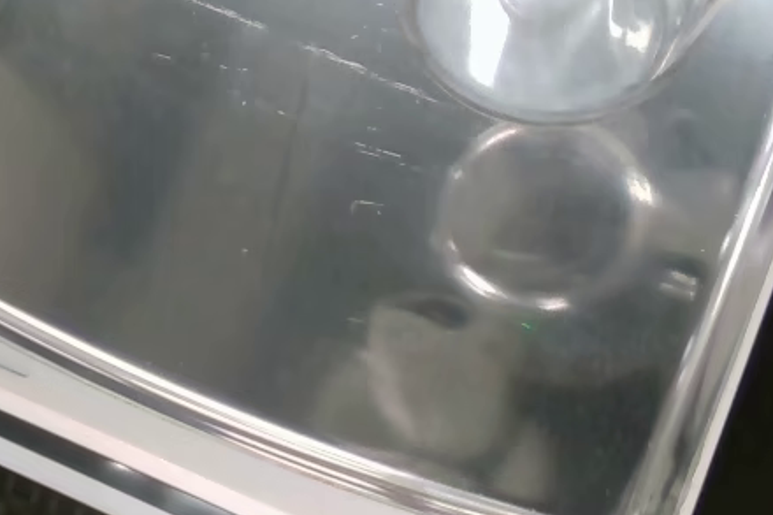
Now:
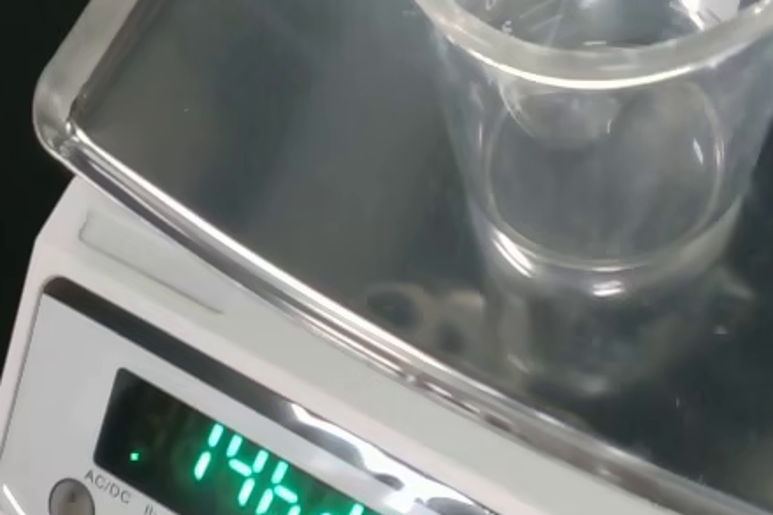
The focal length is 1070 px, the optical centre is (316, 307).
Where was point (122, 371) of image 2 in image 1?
out of view
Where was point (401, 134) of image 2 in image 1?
[183, 204]
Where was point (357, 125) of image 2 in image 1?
[143, 198]
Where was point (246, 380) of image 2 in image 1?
[58, 439]
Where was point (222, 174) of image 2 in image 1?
[19, 250]
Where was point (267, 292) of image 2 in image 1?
[65, 357]
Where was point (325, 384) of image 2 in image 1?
[131, 436]
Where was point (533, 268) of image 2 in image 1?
moved
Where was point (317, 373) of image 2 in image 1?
[123, 427]
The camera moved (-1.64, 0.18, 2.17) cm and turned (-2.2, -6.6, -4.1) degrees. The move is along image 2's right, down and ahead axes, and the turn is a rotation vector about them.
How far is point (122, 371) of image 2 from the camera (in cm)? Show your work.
In image 1: out of view, so can't triangulate
Estimated depth: about 23.5 cm
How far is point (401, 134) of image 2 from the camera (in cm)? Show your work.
In image 1: (183, 204)
Lens distortion: small
Without the rotation = (183, 204) rotated by (2.2, 6.6, 4.1) degrees = (316, 158)
Shift in x = 316 - 401 = -85 px
Pixels from centre = 316 - 316 = 0 px
Depth = (focal length * move right - pixels from centre * move ahead) / shift = (1070 * (-1.64) - 0 * 2.17) / (-85) = (-1754.8 - 0) / (-85) = -1754.8 / (-85) = 20.6 cm
